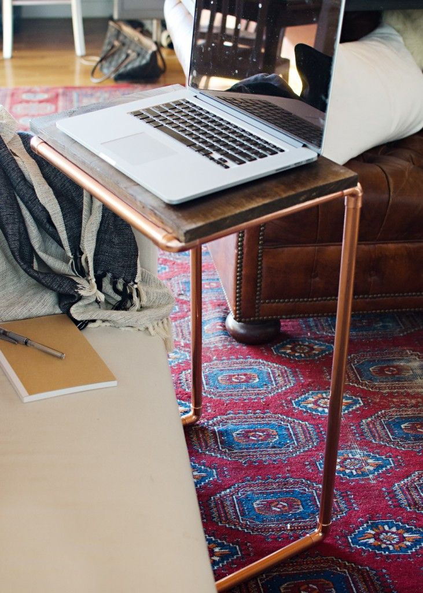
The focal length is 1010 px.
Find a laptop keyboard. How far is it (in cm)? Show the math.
Position in the image: (207, 133)
Edge pixels: (130, 112), (283, 151)
Size in pixels = √((283 - 130)² + (151 - 112)²) = 158 px
Physical size ≈ 24.6 cm
Distance from the camera = focal length × physical size / size in pixels = 1010 × 24.6 / 158 = 157.3 cm
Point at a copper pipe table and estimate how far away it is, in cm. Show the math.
Position in the image: (212, 227)
Edge pixels: (127, 96), (329, 523)
Size in pixels = √((329 - 127)² + (523 - 96)²) = 472 px
Physical size ≈ 70.4 cm
Distance from the camera = focal length × physical size / size in pixels = 1010 × 70.4 / 472 = 150.6 cm
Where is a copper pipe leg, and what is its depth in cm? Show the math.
Position in the image: (196, 338)
Edge pixels: (194, 423), (196, 247)
Size in pixels = √((196 - 194)² + (423 - 247)²) = 176 px
Physical size ≈ 36.8 cm
Distance from the camera = focal length × physical size / size in pixels = 1010 × 36.8 / 176 = 211.2 cm
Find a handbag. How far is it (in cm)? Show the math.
Position in the image: (128, 54)
Edge pixels: (101, 50), (164, 61)
Size in pixels = √((164 - 101)² + (61 - 50)²) = 64 px
Physical size ≈ 27.5 cm
Distance from the camera = focal length × physical size / size in pixels = 1010 × 27.5 / 64 = 434.0 cm
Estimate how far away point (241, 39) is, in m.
1.659
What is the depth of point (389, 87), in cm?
244.0
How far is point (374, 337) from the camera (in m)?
2.552
